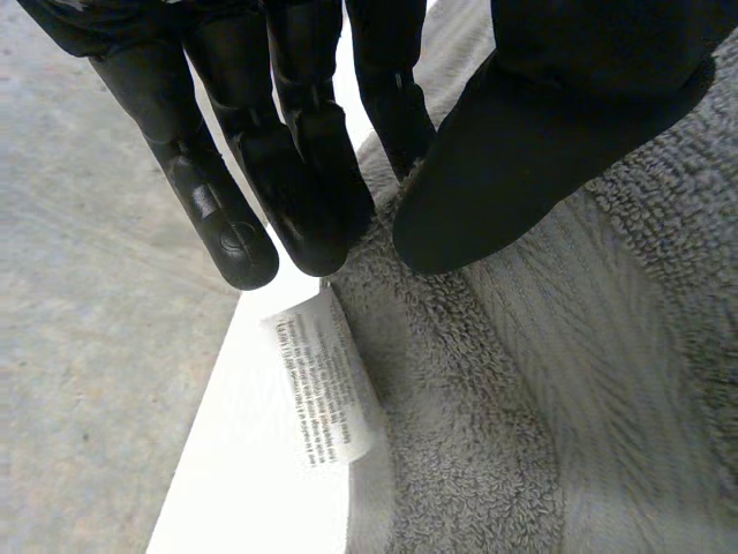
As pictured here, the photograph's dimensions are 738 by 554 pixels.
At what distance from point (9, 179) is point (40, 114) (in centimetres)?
8.2

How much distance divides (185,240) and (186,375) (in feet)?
0.541

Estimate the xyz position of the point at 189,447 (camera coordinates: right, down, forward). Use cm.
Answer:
(-20.2, 18.7, 50.5)

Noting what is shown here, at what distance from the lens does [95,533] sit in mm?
461

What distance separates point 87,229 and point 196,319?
156 millimetres

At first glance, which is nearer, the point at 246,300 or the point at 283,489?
the point at 283,489

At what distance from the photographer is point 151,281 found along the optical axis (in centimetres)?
53.1

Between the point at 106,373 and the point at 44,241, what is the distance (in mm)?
154

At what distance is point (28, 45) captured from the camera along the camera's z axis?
496 mm

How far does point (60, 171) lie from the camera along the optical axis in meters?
0.495

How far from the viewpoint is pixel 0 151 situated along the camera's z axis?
18.37 inches

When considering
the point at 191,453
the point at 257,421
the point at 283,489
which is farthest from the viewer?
the point at 191,453

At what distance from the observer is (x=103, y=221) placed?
51.2 centimetres

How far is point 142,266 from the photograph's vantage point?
0.528 metres

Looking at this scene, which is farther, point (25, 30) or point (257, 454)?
point (25, 30)

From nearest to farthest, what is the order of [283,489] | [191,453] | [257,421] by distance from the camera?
1. [283,489]
2. [257,421]
3. [191,453]

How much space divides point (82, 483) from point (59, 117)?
39.7 cm

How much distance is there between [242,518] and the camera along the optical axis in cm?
33.4

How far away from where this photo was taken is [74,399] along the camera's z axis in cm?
46.8

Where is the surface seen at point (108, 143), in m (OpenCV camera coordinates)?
(-0.307, -0.161, 0.528)

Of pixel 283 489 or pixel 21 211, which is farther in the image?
pixel 21 211

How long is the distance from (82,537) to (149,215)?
0.351m

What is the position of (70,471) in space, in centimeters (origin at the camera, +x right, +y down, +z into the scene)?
(-30.5, 19.5, 45.8)
